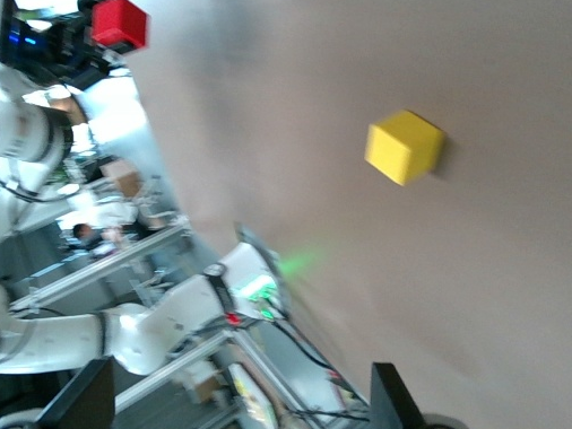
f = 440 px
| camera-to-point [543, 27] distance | 32 cm |
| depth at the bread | not in this picture |
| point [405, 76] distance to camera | 45 cm |
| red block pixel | [121, 22] |
